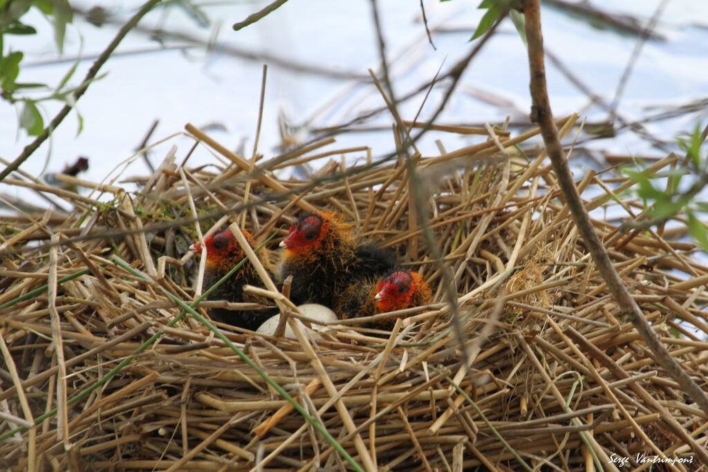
**Question:** How long is the white egg at (306,312), measured along its longest visible side in cm? Just the number.
**Answer:** 4.9

**Question:** Please report the distance between the lens and the white egg at (306,312). (Unit: cm) Just the number.
**Answer:** 64.2

**Question:** Compute the depth of the orange-headed chick at (328,258) in camera coordinates. (Unit: cm) Just the number.
**Answer:** 69.8

